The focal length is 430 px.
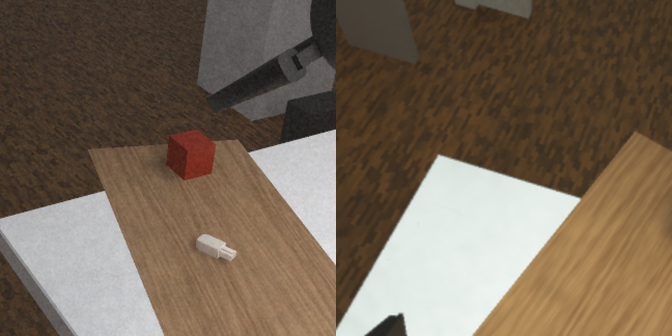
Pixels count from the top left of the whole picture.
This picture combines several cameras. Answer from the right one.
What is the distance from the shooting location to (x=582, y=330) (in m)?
0.318

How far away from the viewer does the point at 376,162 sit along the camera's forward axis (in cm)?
139.3

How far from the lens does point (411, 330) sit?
1.081ft

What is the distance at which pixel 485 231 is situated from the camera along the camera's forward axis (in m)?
0.378

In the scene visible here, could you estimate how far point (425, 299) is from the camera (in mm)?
344

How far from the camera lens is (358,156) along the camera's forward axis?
4.624ft

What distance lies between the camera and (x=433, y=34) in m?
1.730

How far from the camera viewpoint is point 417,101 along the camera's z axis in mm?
1536
